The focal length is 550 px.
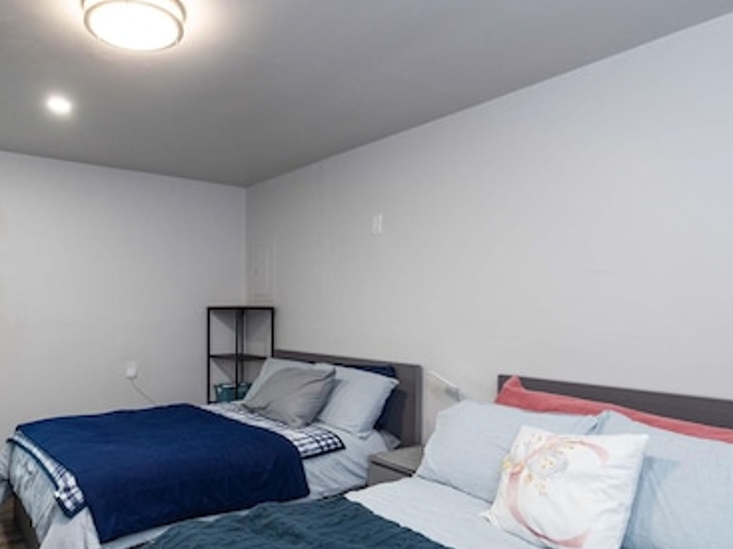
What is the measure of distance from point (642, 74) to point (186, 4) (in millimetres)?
1837

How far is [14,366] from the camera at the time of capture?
3.46 meters

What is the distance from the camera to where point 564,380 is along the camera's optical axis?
2.66 meters

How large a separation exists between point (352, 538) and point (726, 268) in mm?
1688

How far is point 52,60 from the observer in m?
2.25

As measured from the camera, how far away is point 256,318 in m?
4.64

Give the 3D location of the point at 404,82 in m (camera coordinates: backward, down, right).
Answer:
(-2.76, -0.90, 0.15)

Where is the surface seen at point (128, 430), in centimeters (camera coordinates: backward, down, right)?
(-281, 87, -132)

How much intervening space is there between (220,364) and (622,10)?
3.68 m

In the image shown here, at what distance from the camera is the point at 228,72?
2511 millimetres

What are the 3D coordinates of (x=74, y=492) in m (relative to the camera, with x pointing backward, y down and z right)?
(-2.02, 0.89, -1.19)

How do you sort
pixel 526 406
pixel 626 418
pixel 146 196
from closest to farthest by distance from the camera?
1. pixel 626 418
2. pixel 526 406
3. pixel 146 196

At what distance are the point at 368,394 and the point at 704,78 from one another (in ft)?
6.84

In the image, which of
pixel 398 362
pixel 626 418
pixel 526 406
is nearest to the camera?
pixel 626 418

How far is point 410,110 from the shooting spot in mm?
3137

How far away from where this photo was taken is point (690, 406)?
7.47 feet

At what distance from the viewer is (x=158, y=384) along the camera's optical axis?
420cm

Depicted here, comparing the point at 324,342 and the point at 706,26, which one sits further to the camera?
the point at 324,342

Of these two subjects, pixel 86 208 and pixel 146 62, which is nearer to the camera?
pixel 146 62

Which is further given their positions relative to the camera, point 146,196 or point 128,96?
point 146,196

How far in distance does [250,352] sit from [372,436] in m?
1.87

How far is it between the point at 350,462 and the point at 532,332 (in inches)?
45.8

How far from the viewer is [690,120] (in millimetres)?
2386
